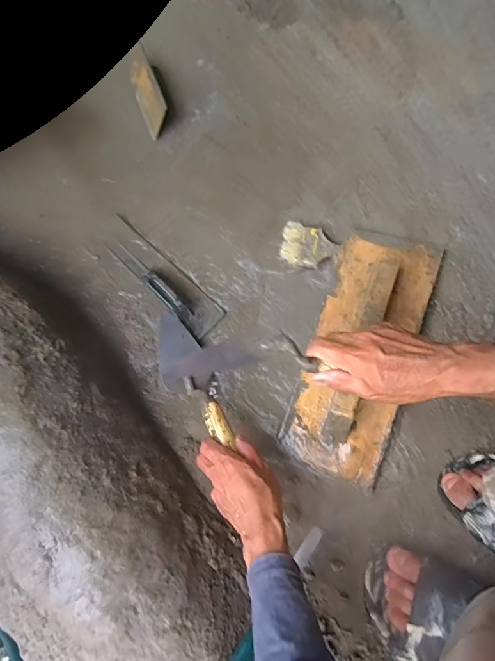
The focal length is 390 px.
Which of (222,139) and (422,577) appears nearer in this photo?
(422,577)

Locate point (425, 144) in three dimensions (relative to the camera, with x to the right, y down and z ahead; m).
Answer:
(0.306, -0.319, 0.679)

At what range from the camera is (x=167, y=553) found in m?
0.494

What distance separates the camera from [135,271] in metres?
0.713

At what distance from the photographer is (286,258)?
27.57 inches

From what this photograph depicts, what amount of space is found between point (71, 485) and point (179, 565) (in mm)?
167

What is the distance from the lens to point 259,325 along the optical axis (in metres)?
0.692

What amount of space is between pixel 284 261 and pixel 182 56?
0.481 m

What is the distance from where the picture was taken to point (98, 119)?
789 millimetres

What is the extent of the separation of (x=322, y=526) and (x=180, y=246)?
0.519 metres

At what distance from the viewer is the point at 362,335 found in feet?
1.414

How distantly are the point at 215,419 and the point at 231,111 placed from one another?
23.72 inches

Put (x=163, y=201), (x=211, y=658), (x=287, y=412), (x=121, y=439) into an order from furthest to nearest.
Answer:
(x=163, y=201) > (x=287, y=412) > (x=121, y=439) > (x=211, y=658)

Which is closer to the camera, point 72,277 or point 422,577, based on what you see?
point 422,577

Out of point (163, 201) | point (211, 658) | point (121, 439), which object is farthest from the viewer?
point (163, 201)

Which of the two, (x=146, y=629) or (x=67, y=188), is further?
(x=67, y=188)

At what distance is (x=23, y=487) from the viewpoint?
462 mm

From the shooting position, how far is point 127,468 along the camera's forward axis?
53.6cm

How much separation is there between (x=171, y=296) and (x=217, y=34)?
0.565m

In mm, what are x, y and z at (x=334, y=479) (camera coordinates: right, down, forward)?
(133, 226, 601)

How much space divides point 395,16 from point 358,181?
0.926 feet

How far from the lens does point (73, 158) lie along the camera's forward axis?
77.1 cm

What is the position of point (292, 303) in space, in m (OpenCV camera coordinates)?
(0.079, -0.048, 0.695)
